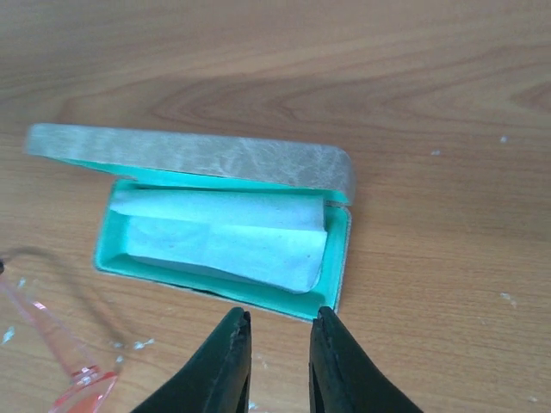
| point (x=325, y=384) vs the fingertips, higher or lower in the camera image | Lower |
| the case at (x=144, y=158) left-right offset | 59 millimetres left |
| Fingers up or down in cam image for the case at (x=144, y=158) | Up |
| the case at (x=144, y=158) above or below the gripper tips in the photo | Above |
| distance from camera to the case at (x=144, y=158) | 146 millimetres |
